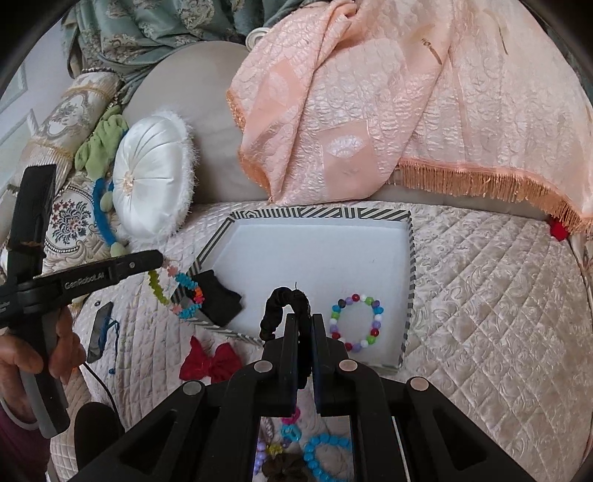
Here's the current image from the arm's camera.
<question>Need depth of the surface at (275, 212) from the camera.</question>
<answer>40.1 cm</answer>
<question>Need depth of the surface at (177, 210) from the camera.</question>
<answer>48.6 cm</answer>
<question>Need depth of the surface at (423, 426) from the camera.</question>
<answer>4.6 cm</answer>
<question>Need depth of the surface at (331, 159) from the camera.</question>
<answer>36.9 cm</answer>
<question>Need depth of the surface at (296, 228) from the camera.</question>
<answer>40.0 cm</answer>
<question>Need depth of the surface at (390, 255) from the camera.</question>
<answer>30.4 cm</answer>
